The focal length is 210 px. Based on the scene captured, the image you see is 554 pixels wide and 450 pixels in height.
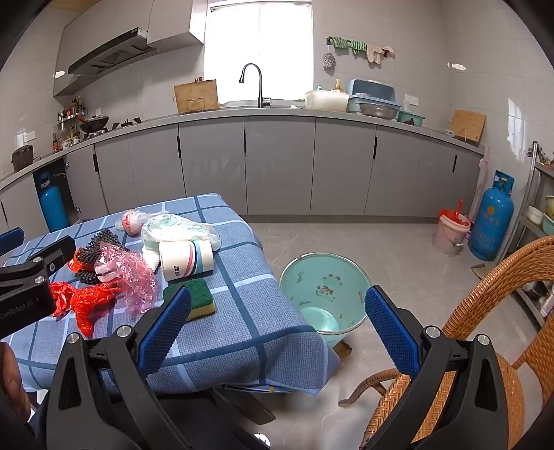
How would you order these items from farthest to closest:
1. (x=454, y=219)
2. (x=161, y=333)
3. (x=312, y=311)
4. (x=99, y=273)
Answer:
(x=454, y=219), (x=312, y=311), (x=99, y=273), (x=161, y=333)

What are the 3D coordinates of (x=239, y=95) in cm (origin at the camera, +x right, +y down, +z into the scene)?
(-31.6, -109.9, 151.6)

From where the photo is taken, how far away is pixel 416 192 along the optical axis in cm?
136.2

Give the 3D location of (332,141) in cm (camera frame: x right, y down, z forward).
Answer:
(33.2, -52.5, 119.7)

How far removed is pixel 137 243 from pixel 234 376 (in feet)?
1.170

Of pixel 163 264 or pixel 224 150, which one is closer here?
pixel 163 264

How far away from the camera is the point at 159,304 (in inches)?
10.71

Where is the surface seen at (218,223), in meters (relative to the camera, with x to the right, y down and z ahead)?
(-0.139, -0.010, 0.489)

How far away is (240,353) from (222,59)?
6.474ft

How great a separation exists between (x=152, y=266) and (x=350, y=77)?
1.940 metres

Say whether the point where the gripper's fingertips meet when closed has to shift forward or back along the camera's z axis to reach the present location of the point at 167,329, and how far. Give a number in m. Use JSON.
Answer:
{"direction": "back", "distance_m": 0.052}

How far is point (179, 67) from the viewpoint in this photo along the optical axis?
4.353 feet

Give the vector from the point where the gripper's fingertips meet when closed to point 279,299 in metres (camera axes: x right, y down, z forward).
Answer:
(0.002, 0.067, 0.167)

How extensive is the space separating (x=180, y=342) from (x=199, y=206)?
0.426 m

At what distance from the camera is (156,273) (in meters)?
0.333

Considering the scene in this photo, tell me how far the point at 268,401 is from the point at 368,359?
394 millimetres

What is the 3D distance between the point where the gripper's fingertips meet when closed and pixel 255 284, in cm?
20.0

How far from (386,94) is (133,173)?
202.9 centimetres

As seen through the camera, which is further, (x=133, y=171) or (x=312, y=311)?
(x=133, y=171)

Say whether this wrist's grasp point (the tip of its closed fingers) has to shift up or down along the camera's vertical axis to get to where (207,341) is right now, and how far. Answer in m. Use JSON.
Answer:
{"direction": "down", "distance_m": 0.104}

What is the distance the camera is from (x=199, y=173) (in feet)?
4.204

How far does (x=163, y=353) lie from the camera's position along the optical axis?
7.1 cm

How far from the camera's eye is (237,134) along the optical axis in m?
1.169

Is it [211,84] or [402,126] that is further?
[211,84]

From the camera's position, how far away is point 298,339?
25.9 cm

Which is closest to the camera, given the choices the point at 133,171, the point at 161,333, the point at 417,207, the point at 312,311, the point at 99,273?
the point at 161,333

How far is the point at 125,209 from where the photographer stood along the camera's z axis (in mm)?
1382
